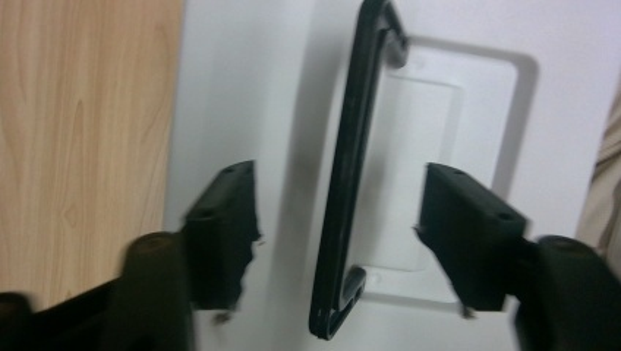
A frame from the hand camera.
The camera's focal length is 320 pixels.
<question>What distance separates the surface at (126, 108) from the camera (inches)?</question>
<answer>10.7 inches</answer>
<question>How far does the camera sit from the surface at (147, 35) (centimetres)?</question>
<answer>26.4 centimetres</answer>
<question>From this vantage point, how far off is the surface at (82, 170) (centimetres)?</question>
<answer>28.0 centimetres</answer>
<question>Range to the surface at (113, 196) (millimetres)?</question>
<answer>282 millimetres</answer>
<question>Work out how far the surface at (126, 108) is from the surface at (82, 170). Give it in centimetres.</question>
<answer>6.9 centimetres</answer>
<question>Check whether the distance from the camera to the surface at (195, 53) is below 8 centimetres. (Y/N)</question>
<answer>N</answer>
